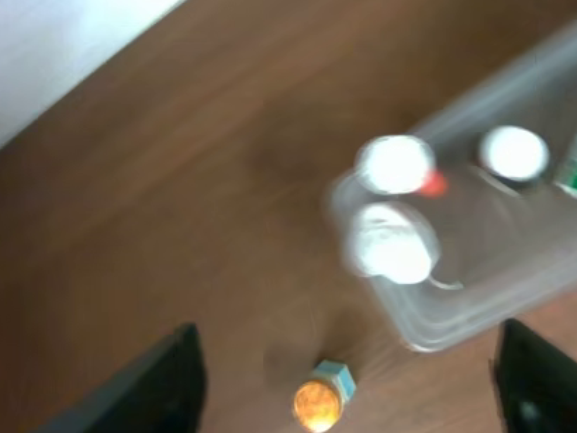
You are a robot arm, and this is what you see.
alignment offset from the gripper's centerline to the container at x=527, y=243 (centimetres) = 14.5 to the right, 14.2 down
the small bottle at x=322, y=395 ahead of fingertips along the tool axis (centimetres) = 18.7
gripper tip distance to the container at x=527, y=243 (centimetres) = 32.3
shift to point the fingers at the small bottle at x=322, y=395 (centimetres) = 2.6 to the left, 24.7 down
